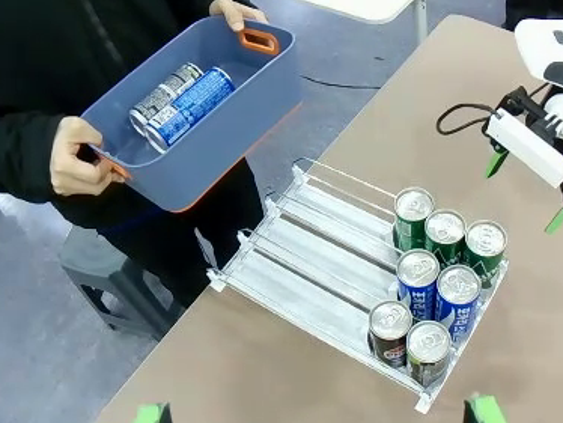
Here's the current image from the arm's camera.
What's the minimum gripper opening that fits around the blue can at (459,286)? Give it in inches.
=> roughly 1.9 in
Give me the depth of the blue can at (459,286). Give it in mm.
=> roughly 618 mm
